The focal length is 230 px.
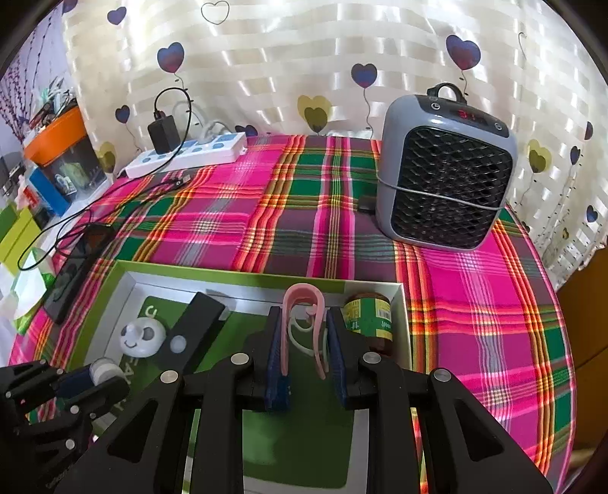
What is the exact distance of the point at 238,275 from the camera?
0.15 m

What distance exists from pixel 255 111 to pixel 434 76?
1.067 feet

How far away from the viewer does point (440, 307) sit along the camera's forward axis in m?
0.16

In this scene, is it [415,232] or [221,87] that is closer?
[415,232]

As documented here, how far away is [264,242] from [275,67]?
30.7cm

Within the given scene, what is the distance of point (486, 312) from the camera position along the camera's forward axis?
5.90 inches

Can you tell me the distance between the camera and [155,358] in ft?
0.41

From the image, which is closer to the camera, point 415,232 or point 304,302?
point 304,302

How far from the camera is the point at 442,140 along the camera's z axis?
0.12 meters

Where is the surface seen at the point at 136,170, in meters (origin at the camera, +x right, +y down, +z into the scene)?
(-0.318, -0.162, 0.345)

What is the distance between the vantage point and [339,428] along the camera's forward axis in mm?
112

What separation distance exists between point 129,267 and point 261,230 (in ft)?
0.44

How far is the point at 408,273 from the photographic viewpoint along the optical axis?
0.596ft

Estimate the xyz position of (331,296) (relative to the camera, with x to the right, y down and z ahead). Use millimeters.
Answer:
(19, 28, 155)

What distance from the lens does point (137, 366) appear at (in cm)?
13.7

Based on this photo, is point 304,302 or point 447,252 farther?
point 447,252

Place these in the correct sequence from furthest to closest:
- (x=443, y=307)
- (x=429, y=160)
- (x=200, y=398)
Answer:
(x=443, y=307)
(x=429, y=160)
(x=200, y=398)

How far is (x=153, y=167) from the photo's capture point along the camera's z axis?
341 mm

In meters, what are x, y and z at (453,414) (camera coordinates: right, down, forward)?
(0.044, 0.047, 0.046)

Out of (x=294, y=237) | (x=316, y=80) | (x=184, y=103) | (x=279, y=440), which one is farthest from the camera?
(x=184, y=103)

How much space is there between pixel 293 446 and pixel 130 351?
0.13 metres

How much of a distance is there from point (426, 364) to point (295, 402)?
0.302 ft

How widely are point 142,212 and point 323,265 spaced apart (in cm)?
26.6
